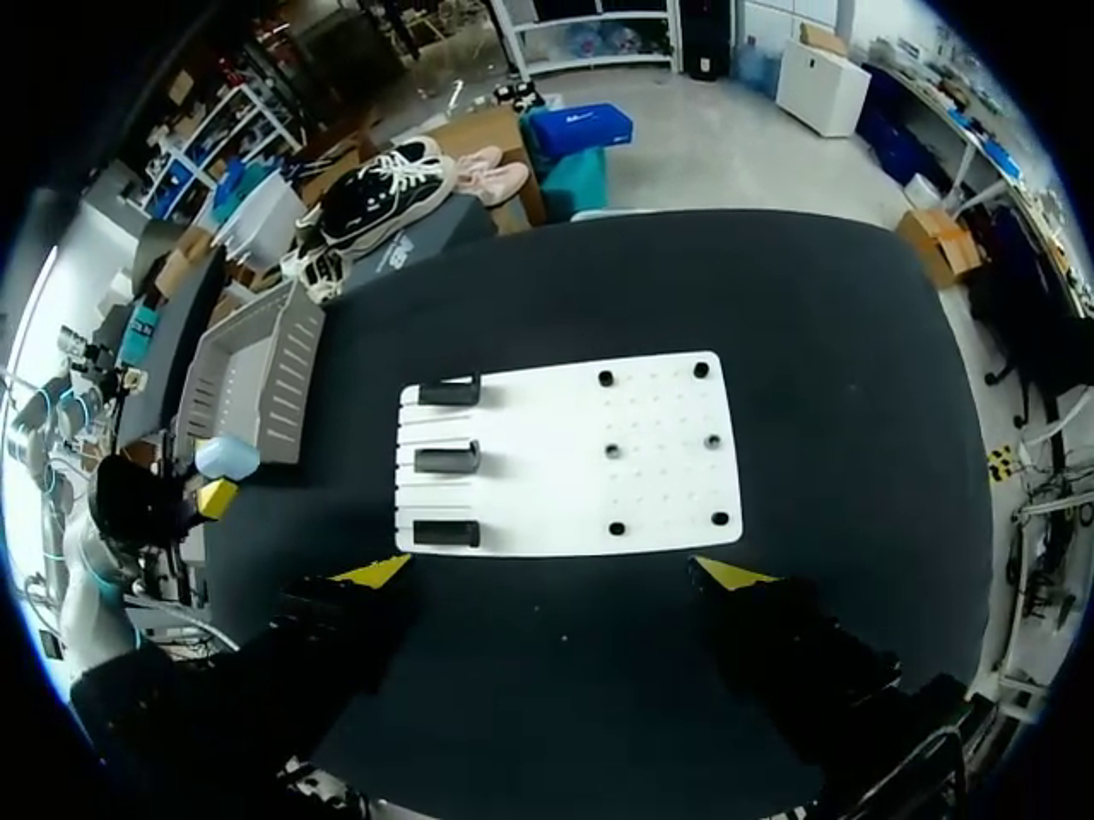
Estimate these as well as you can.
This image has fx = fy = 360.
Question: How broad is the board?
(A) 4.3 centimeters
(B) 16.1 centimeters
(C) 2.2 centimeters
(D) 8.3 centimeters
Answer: B

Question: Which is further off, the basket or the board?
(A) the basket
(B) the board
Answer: A

